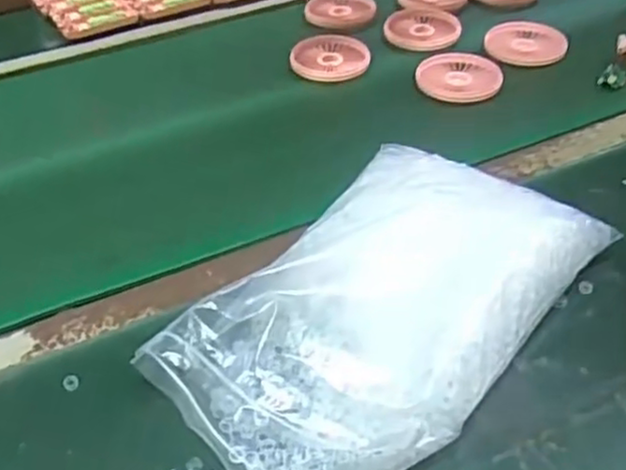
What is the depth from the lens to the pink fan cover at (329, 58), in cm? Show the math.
Edge pixels: (289, 58), (371, 58)
Actual span across the view ≈ 9.3 cm
Apparent span = 371 - 289 = 82 px
Focal length ≈ 690 px
Depth = focal length · actual span / apparent span = 690 · 9.3 / 82 = 78.3 cm
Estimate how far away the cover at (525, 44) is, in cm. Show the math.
Edge pixels: (483, 44), (568, 44)
Actual span across the view ≈ 9.5 cm
Apparent span = 568 - 483 = 85 px
Depth = focal length · actual span / apparent span = 690 · 9.5 / 85 = 77.1 cm
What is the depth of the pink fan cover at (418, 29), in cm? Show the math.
Edge pixels: (382, 29), (462, 29)
Actual span across the view ≈ 9.5 cm
Apparent span = 462 - 382 = 80 px
Depth = focal length · actual span / apparent span = 690 · 9.5 / 80 = 81.9 cm
